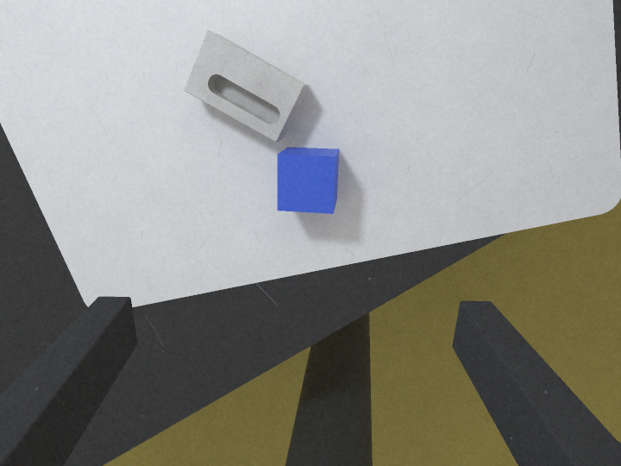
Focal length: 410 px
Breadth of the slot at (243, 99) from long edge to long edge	12 mm
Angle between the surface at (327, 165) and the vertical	90°
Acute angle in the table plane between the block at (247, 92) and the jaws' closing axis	27°
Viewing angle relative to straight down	20°
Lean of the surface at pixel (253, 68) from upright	90°
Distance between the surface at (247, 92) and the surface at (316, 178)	74 mm
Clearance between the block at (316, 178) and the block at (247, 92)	6 mm
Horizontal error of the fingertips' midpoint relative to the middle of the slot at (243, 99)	83 mm
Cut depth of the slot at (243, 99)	12 mm
